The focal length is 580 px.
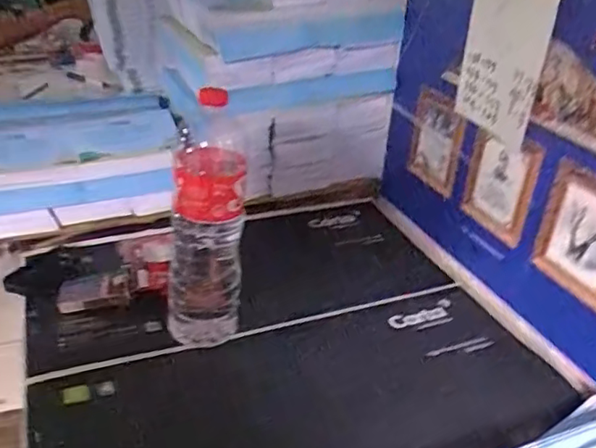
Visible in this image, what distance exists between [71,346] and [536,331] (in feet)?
1.993

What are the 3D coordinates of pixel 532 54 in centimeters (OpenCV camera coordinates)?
(27.6, -19.9, 69.2)

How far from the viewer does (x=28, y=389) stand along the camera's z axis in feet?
2.192

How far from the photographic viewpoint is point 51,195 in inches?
33.17

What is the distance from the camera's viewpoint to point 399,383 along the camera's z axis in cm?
73.8

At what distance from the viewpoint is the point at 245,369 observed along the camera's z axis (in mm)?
727

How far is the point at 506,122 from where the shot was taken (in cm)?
75.5

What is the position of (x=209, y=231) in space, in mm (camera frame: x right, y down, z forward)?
(-101, 9, 660)

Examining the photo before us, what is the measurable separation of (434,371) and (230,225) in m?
0.320

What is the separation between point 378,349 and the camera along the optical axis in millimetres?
753

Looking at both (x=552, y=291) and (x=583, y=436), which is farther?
(x=552, y=291)

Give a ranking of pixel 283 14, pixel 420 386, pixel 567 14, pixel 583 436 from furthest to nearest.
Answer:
pixel 283 14 > pixel 420 386 > pixel 567 14 > pixel 583 436

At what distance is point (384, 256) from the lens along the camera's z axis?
961mm

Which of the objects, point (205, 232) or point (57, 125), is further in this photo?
point (57, 125)

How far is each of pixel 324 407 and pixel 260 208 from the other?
1.313ft

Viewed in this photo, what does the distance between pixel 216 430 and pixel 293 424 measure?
96 millimetres

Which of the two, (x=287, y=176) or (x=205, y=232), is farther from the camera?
(x=287, y=176)

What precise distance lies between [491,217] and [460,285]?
4.37 inches

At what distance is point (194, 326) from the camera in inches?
28.54

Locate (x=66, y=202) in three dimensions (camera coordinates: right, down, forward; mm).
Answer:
(-348, -32, 863)

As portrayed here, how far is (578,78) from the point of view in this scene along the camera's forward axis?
654mm

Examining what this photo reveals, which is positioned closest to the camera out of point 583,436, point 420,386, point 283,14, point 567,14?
point 583,436

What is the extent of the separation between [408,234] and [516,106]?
314mm
